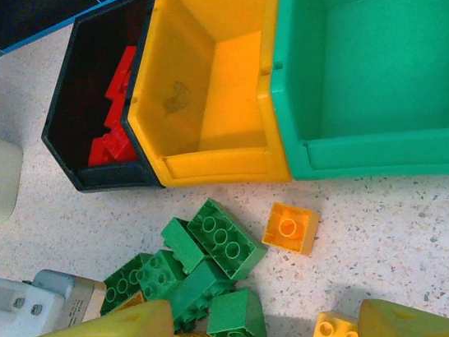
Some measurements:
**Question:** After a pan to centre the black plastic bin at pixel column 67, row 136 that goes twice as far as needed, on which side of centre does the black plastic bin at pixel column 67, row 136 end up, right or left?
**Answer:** right

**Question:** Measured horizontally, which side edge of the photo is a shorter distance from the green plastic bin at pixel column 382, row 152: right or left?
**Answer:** right

